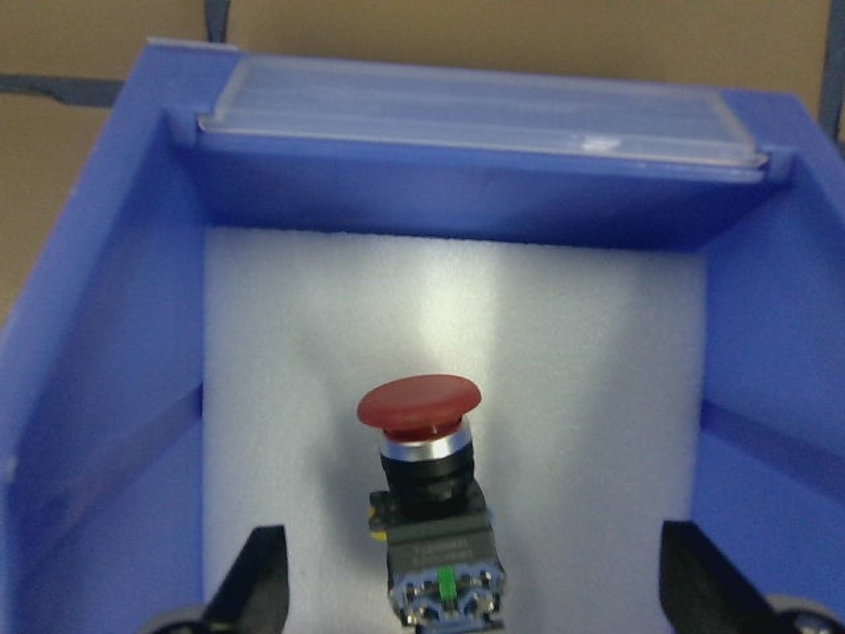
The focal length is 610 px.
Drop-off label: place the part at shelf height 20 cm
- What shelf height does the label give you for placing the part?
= The label gives a shelf height of 20 cm.
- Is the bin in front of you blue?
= Yes, the bin is blue.
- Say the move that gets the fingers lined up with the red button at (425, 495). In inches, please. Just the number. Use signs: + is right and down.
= (-0.5, -0.1)
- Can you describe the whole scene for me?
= I'm looking down into a blue plastic bin with a pale, whitish base. A push button with a red mushroom-shaped head, a silver collar and a dark body sits inside it, and two dark gripper fingers show at the lower edges. The bin has a clear plastic piece along its far rim and stands on a brown surface with dark strips.
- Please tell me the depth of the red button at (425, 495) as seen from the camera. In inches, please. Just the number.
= 7.2
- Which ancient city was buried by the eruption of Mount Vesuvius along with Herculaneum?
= Pompeii
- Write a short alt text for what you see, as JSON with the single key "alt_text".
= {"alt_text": "A red mushroom-head push button lying in a blue plastic bin with a pale base"}
